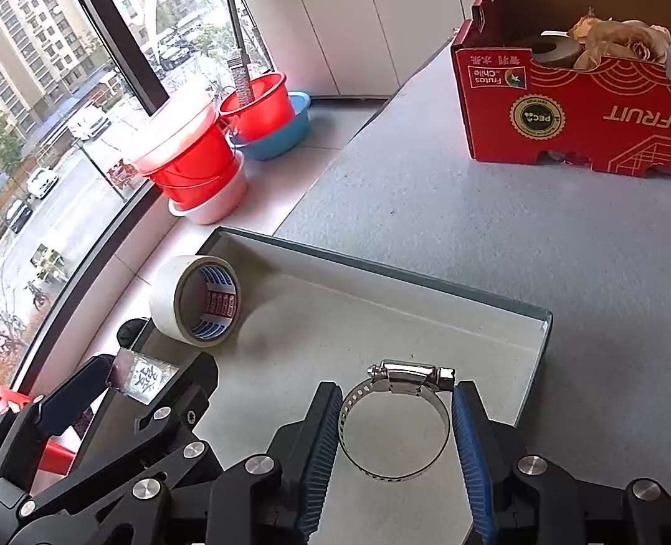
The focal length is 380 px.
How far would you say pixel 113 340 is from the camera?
1.187 metres

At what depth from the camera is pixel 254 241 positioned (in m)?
0.227

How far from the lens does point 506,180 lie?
228 millimetres

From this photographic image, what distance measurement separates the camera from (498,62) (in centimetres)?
17.8

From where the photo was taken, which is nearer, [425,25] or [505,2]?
[505,2]

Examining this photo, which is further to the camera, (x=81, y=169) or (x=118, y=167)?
(x=118, y=167)

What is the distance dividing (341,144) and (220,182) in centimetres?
44.0

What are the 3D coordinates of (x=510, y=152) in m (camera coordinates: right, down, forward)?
(0.114, -0.082, 0.228)

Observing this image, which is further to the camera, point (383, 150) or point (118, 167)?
point (118, 167)

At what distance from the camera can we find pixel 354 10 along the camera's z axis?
3.409ft

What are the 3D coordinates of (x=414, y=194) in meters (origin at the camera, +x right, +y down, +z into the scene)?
(0.051, -0.052, 0.248)

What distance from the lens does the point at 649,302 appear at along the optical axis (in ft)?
0.476

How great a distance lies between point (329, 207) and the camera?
0.889ft

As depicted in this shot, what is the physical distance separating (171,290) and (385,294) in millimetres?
114

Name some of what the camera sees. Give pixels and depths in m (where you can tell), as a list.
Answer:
- hose clamp (394, 423): 0.160 m
- shallow tray (531, 360)

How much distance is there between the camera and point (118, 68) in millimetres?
1122

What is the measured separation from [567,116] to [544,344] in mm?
148

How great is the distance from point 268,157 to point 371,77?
19.07 inches
